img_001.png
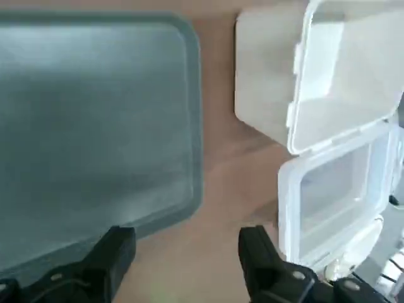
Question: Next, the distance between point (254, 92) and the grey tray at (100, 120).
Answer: 16.5 cm

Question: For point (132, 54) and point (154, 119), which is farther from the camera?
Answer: Point (154, 119)

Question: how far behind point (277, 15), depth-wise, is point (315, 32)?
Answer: 12.2 cm

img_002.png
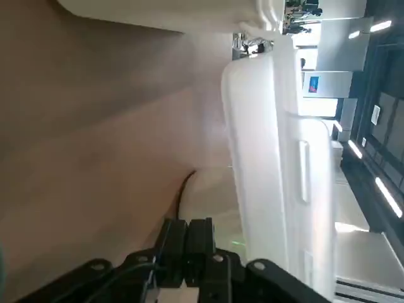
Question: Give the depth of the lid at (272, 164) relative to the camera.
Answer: 11.2 cm

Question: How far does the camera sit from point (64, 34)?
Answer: 13.2 cm

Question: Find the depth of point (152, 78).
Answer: 22.6 cm

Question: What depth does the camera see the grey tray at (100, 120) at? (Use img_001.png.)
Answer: 23.9 cm

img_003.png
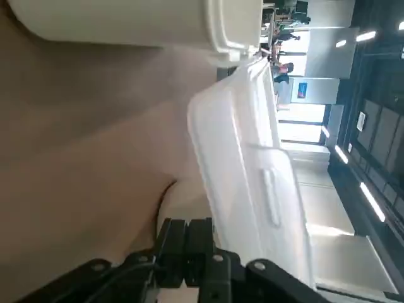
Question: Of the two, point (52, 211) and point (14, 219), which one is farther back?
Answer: Point (52, 211)

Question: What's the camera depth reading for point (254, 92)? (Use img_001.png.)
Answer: 27.1 cm

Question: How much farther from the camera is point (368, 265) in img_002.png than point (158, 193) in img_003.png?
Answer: 432.2 cm

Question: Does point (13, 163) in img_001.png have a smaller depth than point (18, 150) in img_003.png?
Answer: No

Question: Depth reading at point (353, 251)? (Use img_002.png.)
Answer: 490.7 cm

